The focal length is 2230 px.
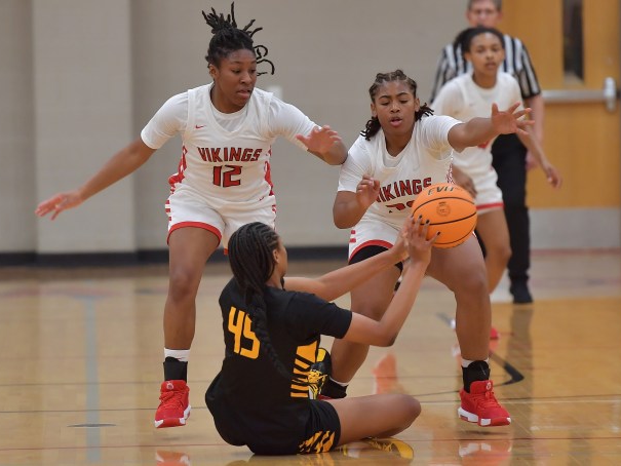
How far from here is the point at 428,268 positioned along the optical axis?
10.5m

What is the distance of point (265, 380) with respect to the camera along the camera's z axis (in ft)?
28.7

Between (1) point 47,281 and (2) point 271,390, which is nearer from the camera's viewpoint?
(2) point 271,390

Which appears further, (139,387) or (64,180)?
(64,180)

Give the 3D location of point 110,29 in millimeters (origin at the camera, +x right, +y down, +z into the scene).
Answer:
(-2126, -2164, 23719)

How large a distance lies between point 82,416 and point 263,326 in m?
2.60

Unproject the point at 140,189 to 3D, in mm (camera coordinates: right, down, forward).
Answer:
(-1887, -483, 24734)

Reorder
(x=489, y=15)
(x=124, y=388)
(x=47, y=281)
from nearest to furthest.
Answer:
1. (x=124, y=388)
2. (x=489, y=15)
3. (x=47, y=281)

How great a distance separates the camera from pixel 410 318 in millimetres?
16969

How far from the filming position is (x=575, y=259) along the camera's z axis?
24125mm

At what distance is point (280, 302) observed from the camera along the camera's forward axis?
8.58 meters

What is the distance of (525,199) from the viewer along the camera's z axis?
18.3 metres

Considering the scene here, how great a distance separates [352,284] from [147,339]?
645cm

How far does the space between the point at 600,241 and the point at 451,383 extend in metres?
13.5

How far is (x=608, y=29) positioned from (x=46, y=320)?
9887mm

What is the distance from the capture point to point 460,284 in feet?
33.0

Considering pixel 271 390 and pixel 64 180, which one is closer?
pixel 271 390

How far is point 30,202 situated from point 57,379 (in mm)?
11874

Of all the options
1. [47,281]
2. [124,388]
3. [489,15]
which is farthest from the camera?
[47,281]

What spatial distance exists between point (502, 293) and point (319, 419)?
35.4 feet

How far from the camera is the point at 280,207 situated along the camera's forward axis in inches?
982

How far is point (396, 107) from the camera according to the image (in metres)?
10.1

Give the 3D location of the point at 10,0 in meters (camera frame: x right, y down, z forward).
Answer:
(-3.23, -2.51, 24.06)
